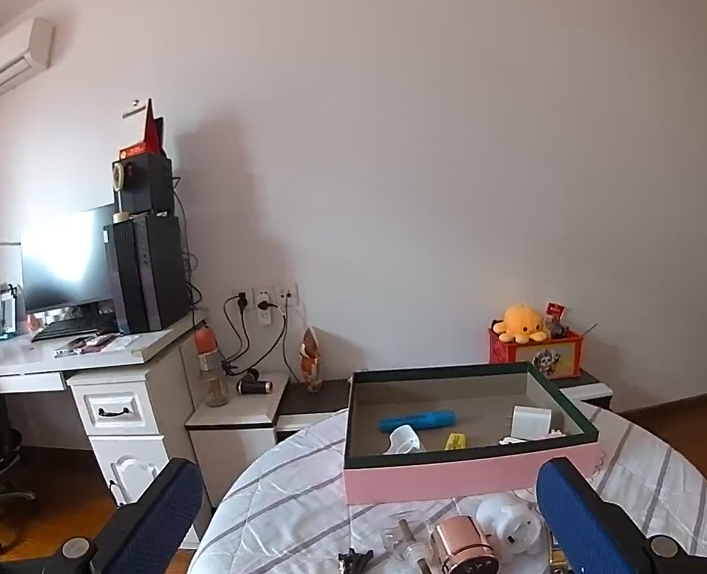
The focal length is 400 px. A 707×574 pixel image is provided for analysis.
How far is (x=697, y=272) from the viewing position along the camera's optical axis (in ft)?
4.973

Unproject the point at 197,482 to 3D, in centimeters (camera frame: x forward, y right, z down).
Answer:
(9.6, -4.4, 5.2)

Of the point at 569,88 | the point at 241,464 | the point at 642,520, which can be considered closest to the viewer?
the point at 642,520

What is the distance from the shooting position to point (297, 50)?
1390 mm

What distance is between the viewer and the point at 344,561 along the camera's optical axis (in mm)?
282

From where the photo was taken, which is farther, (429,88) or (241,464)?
(429,88)

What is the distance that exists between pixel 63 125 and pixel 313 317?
4.875 ft

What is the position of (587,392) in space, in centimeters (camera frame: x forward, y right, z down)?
(122.0, 82.9, 34.9)

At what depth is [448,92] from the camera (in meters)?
1.419

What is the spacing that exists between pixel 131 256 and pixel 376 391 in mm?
951

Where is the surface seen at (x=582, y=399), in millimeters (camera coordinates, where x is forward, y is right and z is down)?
(1190, 789, 363)

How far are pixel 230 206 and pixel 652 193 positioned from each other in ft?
6.027

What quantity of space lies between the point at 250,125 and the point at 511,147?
1002 millimetres

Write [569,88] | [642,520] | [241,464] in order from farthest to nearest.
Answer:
[569,88] → [241,464] → [642,520]

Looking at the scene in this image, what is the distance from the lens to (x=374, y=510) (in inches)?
14.22

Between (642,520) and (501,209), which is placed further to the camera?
(501,209)

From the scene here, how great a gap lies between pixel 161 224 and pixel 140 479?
32.56 inches

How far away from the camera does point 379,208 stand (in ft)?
4.838

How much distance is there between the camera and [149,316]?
1178 millimetres

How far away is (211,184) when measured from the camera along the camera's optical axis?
4.758 feet

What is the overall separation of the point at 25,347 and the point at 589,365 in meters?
2.399

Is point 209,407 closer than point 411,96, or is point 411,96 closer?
point 209,407

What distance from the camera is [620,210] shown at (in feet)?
4.856
